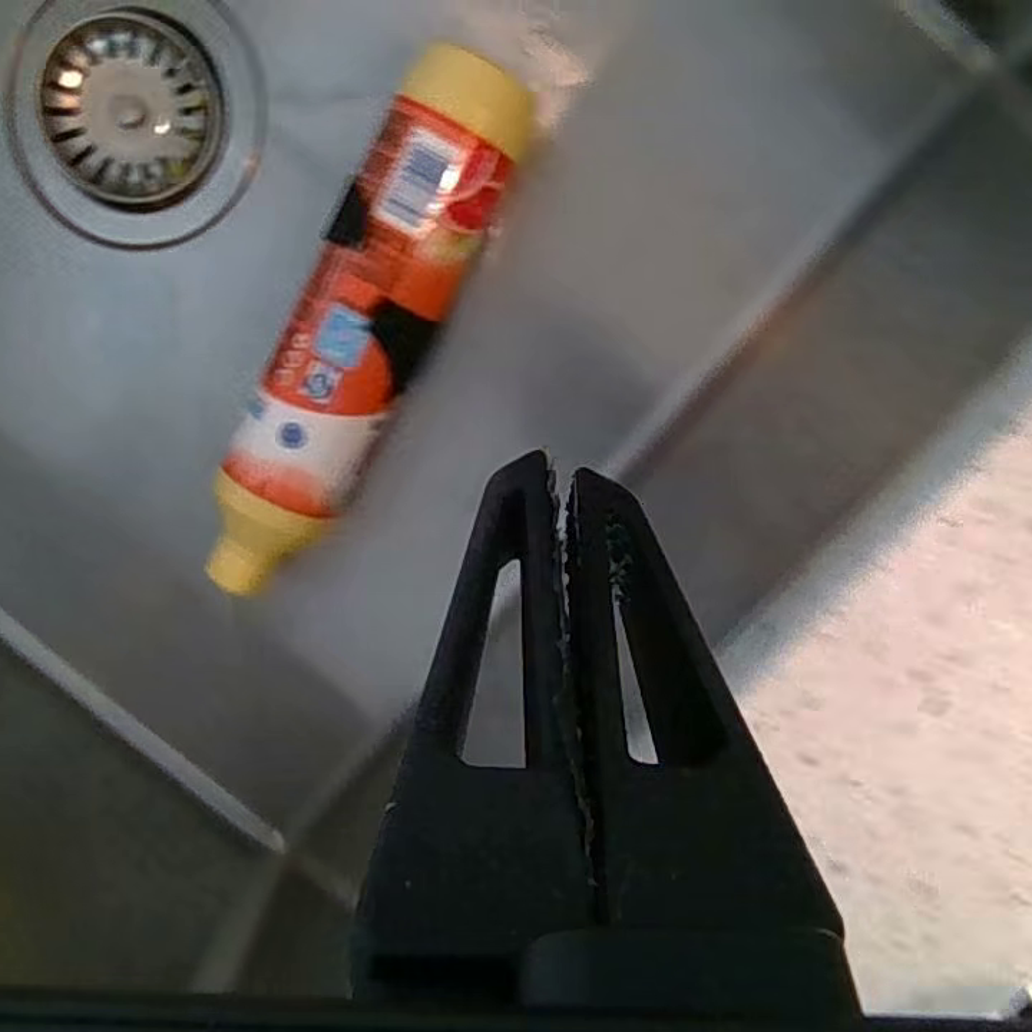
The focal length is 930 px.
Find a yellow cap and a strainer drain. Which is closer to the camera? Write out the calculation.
Yellow cap: at (455, 80), depth: about 33.5 cm
Strainer drain: at (131, 98), depth: about 39.1 cm
Compare the depths: 33.5 < 39.1
Closer to the camera: yellow cap
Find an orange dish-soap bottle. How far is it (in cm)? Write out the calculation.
Position in the image: (404, 234)
Edge pixels: (232, 592), (487, 61)
Apparent size = sqrt((487 - 232)^2 + (592 - 61)^2) = 589 px
Real size: about 23.2 cm
Depth = focal length * real size / apparent size = 930 * 23.2 / 589 = 36.6 cm
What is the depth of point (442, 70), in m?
0.34
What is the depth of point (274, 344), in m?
0.41
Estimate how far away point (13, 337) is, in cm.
41.9
